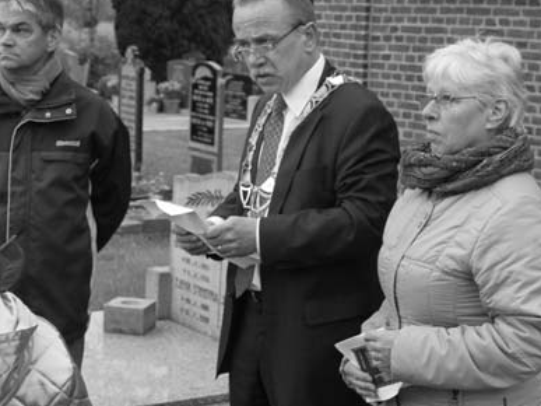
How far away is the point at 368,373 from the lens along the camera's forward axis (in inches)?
122

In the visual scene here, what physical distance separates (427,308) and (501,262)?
0.27 m

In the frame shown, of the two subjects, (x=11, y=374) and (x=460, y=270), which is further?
(x=460, y=270)

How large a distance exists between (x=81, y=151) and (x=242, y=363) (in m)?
0.91

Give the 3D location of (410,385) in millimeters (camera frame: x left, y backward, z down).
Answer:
(-379, -3126, 493)

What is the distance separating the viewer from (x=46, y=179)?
12.5 ft

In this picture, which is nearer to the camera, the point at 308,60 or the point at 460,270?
the point at 460,270

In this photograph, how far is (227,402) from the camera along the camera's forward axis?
217 inches

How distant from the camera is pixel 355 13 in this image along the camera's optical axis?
28.7ft

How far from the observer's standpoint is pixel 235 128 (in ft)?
72.1

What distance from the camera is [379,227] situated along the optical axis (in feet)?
11.2

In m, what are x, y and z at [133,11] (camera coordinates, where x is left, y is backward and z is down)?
(3.73, -31.35, -5.20)

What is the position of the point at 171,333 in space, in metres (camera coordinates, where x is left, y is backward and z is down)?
(0.61, -7.20, 0.81)

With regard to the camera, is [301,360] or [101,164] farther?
[101,164]

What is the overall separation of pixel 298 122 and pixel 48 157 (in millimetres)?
883

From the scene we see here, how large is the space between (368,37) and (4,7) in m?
5.12

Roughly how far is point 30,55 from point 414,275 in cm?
159

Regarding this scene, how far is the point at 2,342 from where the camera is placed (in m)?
2.24

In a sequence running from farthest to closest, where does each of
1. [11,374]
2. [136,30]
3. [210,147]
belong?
[136,30] → [210,147] → [11,374]

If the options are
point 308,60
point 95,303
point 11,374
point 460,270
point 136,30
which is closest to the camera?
point 11,374

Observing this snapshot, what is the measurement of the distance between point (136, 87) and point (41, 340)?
43.2 feet

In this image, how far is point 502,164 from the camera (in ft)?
9.86

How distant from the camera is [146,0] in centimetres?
3122
